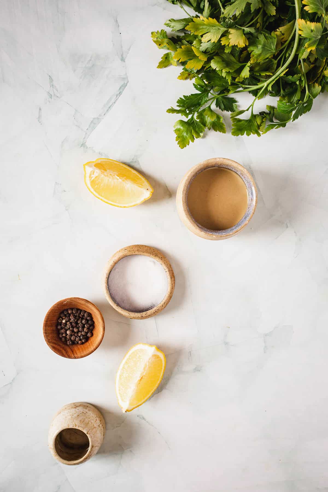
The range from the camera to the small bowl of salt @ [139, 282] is 444 millimetres.
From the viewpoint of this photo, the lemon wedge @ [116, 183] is 432 millimetres away.
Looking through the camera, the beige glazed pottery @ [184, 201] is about 414 millimetres away.
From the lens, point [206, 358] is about 463 millimetres away.
